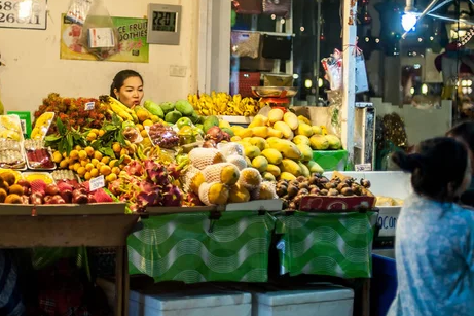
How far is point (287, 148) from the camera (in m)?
6.145
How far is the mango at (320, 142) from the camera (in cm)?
665.2
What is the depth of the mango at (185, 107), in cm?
693.0
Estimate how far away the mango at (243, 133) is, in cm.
657.4
